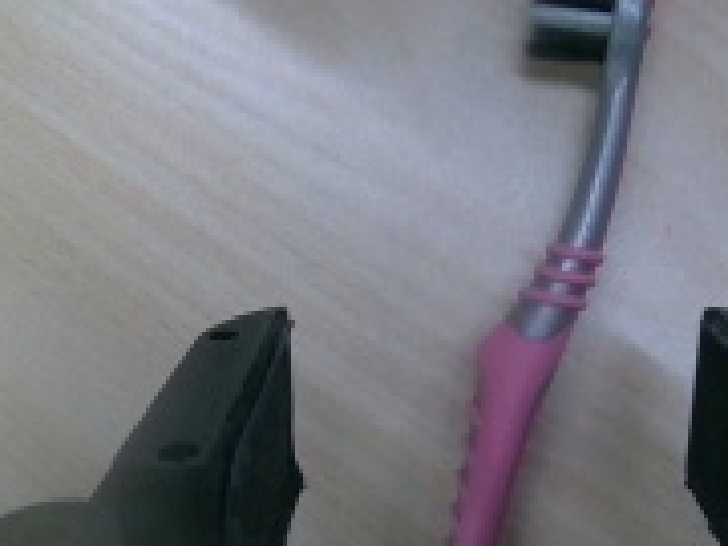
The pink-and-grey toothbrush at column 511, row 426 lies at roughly 4.6 inches from the camera.
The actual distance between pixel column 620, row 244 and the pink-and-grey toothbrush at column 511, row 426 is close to 1.3 inches.
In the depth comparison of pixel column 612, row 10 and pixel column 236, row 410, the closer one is pixel column 236, row 410.
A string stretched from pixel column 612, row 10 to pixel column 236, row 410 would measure 3.2 inches.
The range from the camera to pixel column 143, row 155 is 5.5 inches.
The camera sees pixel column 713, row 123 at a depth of 5.1 inches.
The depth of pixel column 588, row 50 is 5.1 inches.
